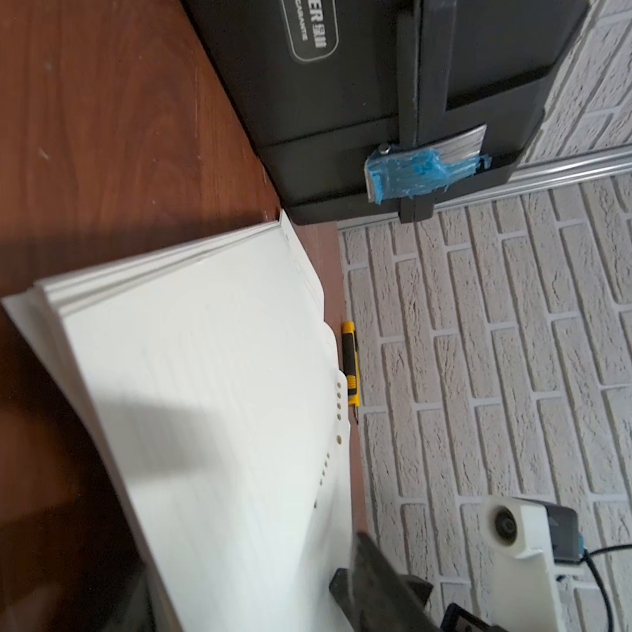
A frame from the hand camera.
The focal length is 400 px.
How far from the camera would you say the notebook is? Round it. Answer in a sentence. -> Judging by eye, the notebook is 5 inches from the camera.
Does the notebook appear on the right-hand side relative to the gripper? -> No.
